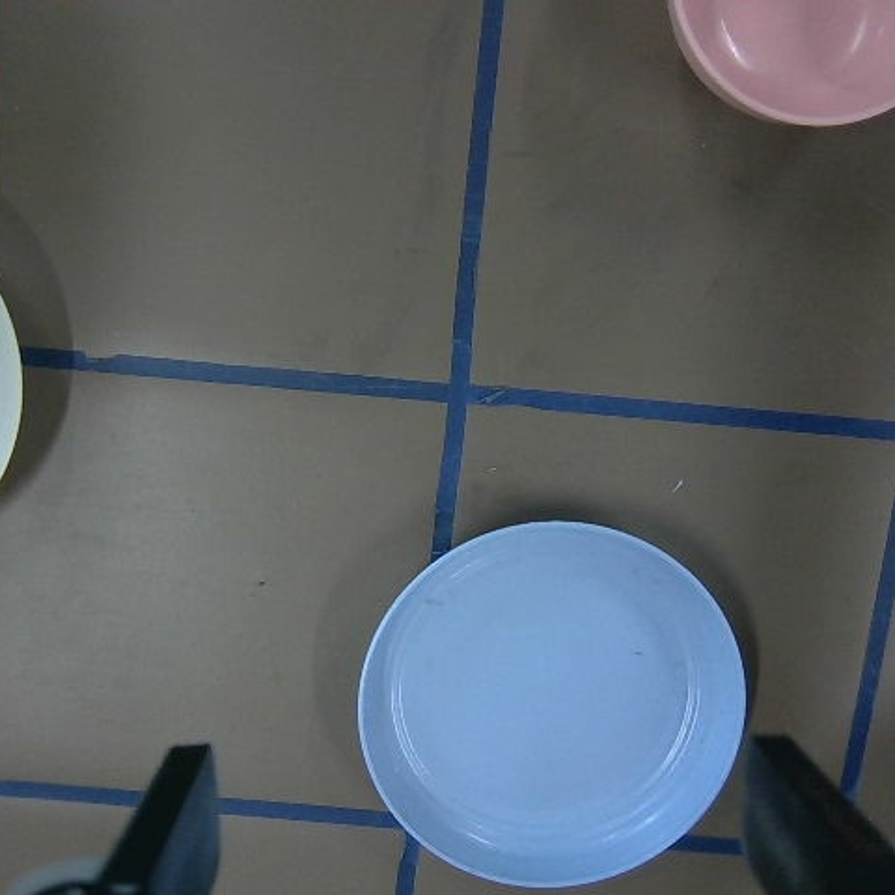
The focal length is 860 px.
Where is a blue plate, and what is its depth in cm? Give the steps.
Position in the image: (552, 698)
Edges: (417, 839), (685, 571)
Size in the image = sqrt((685 - 417)^2 + (839 - 571)^2) = 379 px
Actual size ≈ 20.1 cm
Distance = focal length * actual size / size in the image = 860 * 20.1 / 379 = 45.6 cm
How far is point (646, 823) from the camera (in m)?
0.468
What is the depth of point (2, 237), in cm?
43.3
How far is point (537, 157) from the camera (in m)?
0.428
